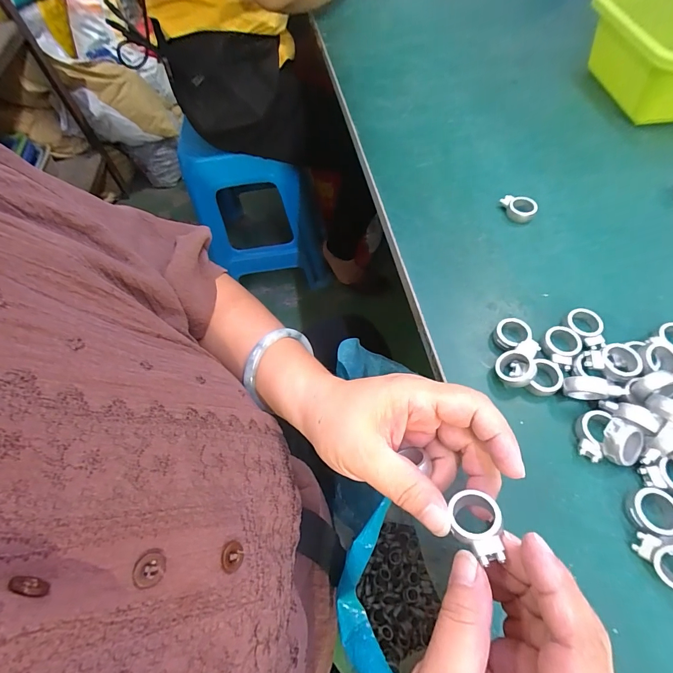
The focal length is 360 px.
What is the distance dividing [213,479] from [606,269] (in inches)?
13.90

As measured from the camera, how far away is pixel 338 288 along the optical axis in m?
1.20

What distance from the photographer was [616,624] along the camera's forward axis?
0.19 metres

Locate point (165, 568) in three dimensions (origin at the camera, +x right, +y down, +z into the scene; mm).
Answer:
(-76, 103, 160)

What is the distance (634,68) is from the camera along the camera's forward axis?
1.258ft

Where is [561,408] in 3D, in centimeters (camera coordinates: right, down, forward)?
(15.9, 5.1, 25.4)

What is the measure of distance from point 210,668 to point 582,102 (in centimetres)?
63.4

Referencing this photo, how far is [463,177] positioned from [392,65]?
23.7 cm

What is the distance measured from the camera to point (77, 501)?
0.477ft

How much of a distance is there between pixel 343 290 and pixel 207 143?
579 millimetres

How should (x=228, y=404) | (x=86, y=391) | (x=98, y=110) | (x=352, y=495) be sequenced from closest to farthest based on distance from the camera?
(x=86, y=391), (x=228, y=404), (x=352, y=495), (x=98, y=110)

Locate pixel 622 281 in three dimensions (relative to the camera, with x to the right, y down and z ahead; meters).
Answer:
(0.246, -0.047, 0.308)

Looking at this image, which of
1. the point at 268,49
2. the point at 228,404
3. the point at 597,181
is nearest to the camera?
the point at 228,404

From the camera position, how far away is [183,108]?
0.68m

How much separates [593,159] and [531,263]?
17.7cm

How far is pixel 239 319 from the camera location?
287mm

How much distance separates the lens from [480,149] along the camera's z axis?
41.4 cm

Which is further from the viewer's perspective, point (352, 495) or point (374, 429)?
point (352, 495)

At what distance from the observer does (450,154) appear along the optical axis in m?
0.40

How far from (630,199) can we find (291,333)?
0.36 metres

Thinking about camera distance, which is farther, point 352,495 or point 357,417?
point 352,495

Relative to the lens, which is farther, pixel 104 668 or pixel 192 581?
pixel 192 581

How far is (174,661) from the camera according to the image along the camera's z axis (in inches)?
5.72
